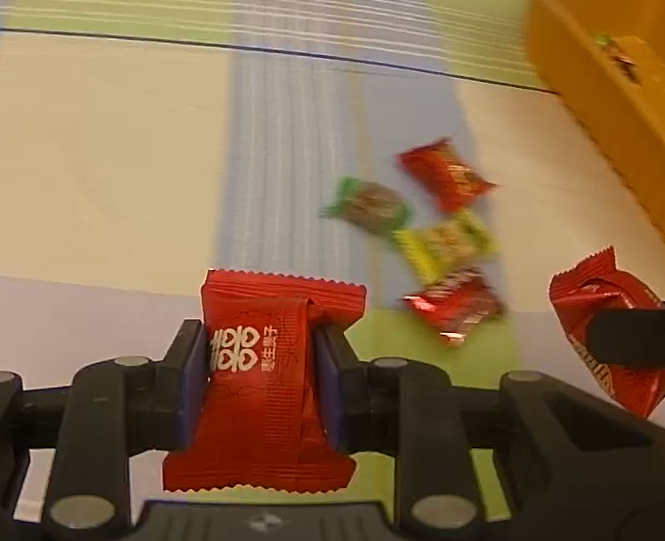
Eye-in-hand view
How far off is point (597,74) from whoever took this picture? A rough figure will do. approx. 34 centimetres
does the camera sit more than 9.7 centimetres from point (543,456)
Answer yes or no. no
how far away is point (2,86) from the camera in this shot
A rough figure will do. approx. 30 centimetres
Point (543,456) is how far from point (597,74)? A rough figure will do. approx. 33 centimetres
